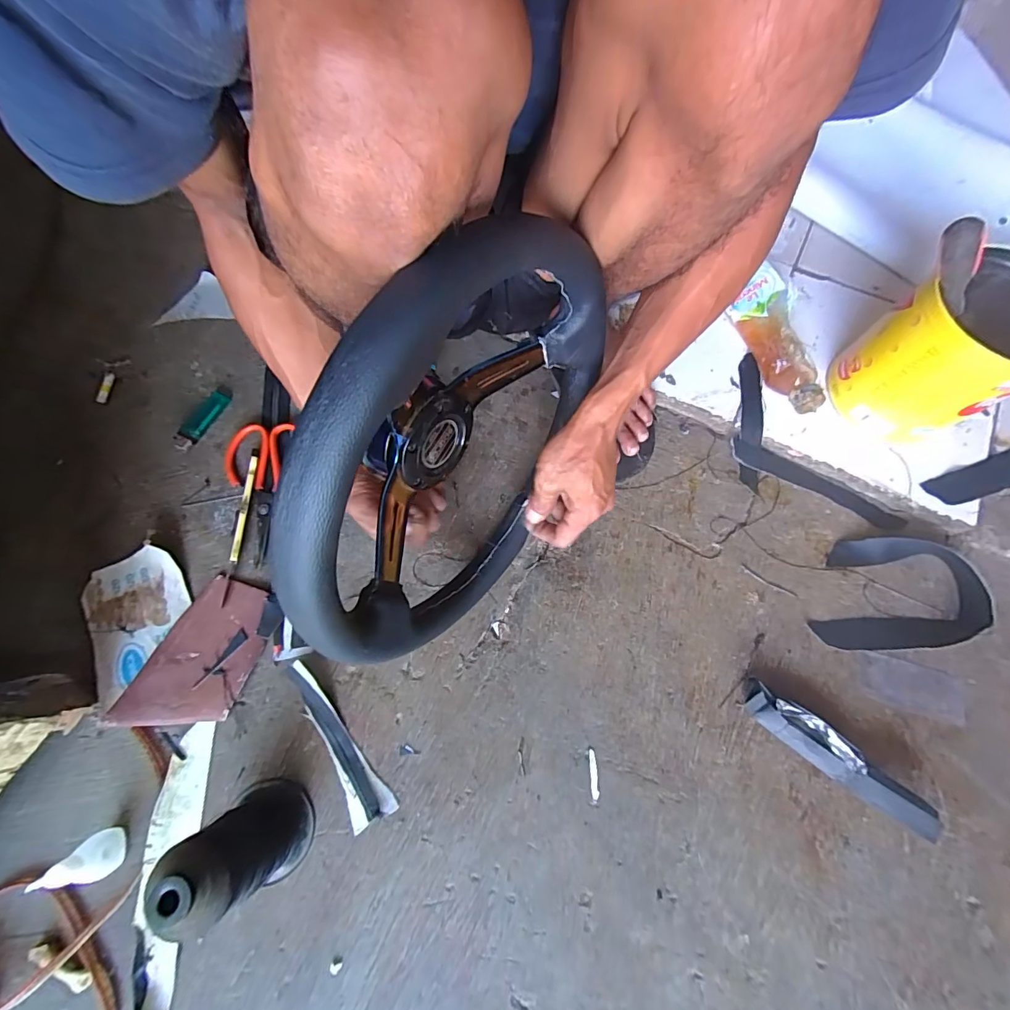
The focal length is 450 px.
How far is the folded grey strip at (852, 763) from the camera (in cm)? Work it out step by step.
Edge pixels: (747, 690), (940, 835)
Real size parallel to the image plane ≈ 23.6 cm
Size in pixels = sqrt((940 - 747)^2 + (835 - 690)^2) = 241 px
Depth = focal length * real size / size in pixels = 450 * 23.6 / 241 = 44.1 cm
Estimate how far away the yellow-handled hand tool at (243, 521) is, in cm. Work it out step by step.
Edge pixels: (250, 456), (226, 605)
Real size parallel to the image plane ≈ 16.8 cm
Size in pixels = sqrt((250 - 226)^2 + (605 - 456)^2) = 151 px
Depth = focal length * real size / size in pixels = 450 * 16.8 / 151 = 50.1 cm
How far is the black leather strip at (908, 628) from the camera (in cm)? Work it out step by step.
Edge pixels: (808, 621), (994, 612)
Real size parallel to the image plane ≈ 20.8 cm
Size in pixels = sqrt((994 - 808)^2 + (621 - 612)^2) = 186 px
Depth = focal length * real size / size in pixels = 450 * 20.8 / 186 = 50.3 cm
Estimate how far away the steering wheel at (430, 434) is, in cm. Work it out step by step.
Edge pixels: (529, 216), (331, 661)
Real size parallel to the image plane ≈ 37.8 cm
Size in pixels = sqrt((529 - 331)^2 + (661 - 216)^2) = 487 px
Depth = focal length * real size / size in pixels = 450 * 37.8 / 487 = 34.9 cm
